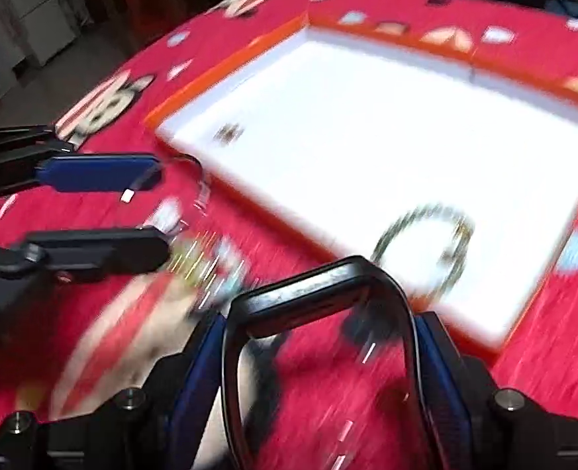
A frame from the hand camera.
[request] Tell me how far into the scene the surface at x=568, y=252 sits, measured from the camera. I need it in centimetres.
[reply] 17.9 centimeters
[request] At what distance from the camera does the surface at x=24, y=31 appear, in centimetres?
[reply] 315.5 centimeters
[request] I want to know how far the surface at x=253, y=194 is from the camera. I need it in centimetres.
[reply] 21.7 centimeters
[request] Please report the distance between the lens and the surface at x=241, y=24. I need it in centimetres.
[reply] 48.3 centimeters
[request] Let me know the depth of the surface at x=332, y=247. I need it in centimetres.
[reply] 18.5 centimeters
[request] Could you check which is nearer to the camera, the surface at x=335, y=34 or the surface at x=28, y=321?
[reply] the surface at x=28, y=321
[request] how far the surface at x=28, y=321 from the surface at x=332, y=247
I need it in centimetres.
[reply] 22.6 centimeters
